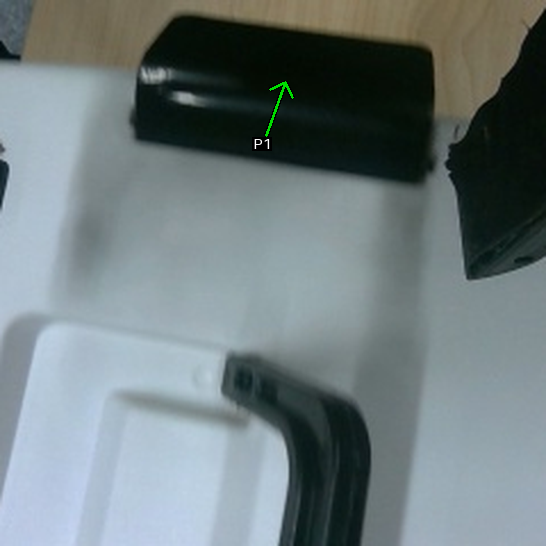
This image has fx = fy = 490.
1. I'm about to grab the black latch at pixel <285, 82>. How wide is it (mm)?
Approx. 33 mm
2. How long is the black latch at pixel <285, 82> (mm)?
Approx. 71 mm
